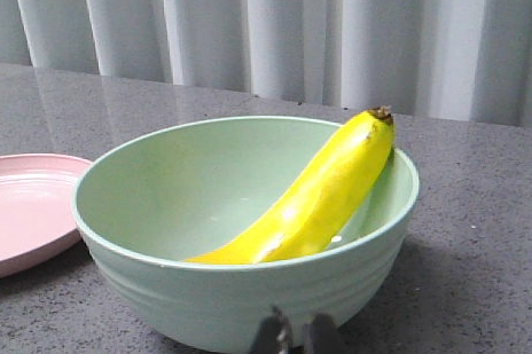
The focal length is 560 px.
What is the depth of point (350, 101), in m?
0.737
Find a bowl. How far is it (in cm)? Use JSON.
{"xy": [172, 194], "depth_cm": 39.8}
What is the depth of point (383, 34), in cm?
67.8
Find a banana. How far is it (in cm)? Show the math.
Pixel: (299, 226)
Edges: (290, 187), (332, 236)
Size in pixels = √((332 − 290)² + (236 − 187)²) = 65 px
True size ≈ 4.1 cm
Distance = focal length × true size ÷ size in pixels = 560 × 4.1 ÷ 65 = 35.3 cm
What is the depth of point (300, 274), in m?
0.250
